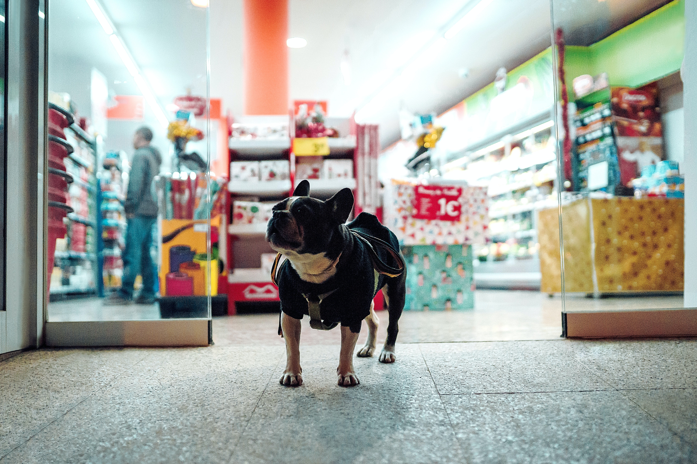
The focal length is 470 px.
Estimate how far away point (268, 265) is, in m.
3.992
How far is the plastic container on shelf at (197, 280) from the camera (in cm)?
300.0
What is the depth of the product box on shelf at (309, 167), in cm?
409.4
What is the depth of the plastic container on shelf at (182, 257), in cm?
350.2
